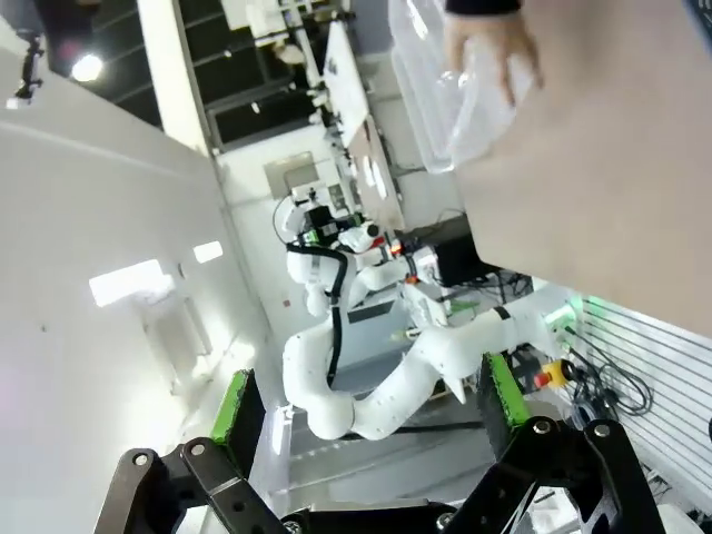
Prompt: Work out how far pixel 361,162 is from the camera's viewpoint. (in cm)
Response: 259.9

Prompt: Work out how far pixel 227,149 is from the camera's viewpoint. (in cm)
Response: 425.3

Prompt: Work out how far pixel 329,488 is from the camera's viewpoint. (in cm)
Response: 427.7

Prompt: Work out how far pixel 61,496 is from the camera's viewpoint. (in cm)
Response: 133.4

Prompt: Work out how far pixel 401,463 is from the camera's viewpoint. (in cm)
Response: 438.1

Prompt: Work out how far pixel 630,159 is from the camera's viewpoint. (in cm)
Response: 43.8

